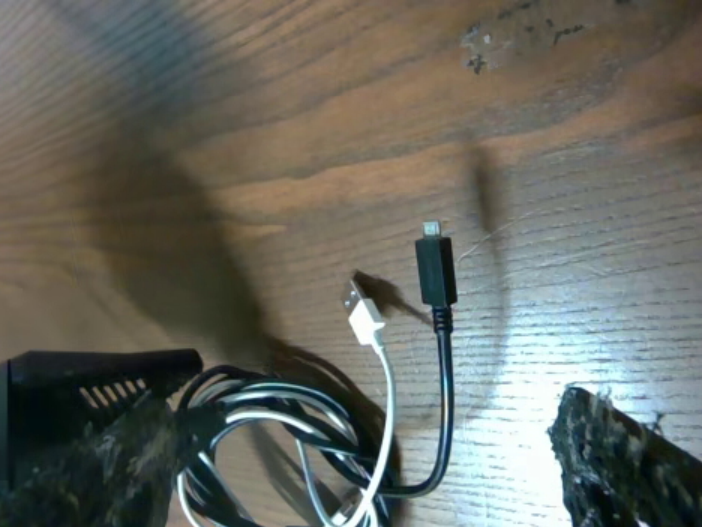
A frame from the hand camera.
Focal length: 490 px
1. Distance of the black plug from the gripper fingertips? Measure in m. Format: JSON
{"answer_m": 0.07}
